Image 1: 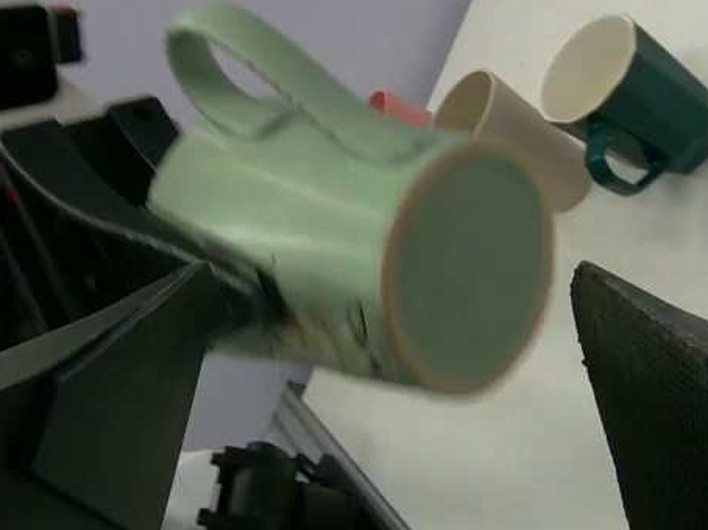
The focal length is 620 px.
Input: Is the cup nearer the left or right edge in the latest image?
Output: right
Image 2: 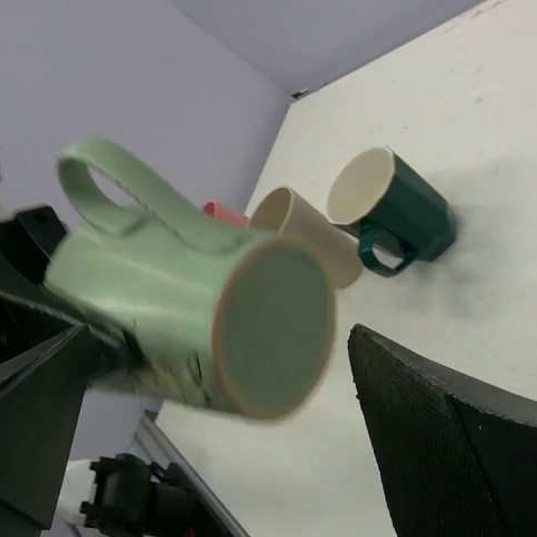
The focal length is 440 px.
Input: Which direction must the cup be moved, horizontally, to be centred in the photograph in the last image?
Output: left
